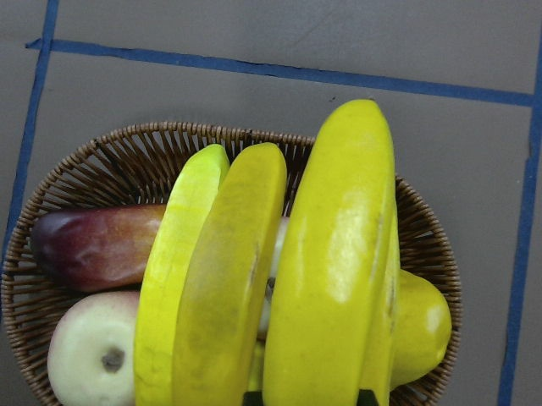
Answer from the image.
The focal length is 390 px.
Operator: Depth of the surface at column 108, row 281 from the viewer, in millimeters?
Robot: 252 mm.
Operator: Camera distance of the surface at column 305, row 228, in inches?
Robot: 5.5 in.
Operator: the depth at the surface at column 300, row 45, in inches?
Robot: 12.4 in.
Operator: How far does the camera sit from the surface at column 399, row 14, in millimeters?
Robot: 313 mm.
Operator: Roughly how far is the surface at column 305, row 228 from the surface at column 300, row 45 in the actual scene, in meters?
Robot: 0.223 m.
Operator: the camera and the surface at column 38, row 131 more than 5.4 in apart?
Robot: Yes.
